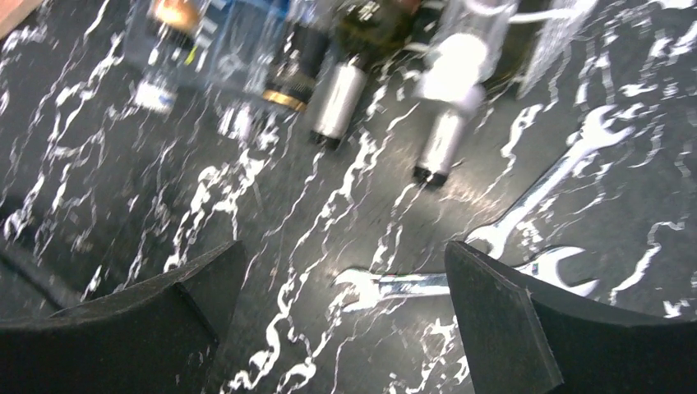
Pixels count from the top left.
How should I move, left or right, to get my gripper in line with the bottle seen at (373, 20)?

right

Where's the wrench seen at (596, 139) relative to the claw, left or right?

right

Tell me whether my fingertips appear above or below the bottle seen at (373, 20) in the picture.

below

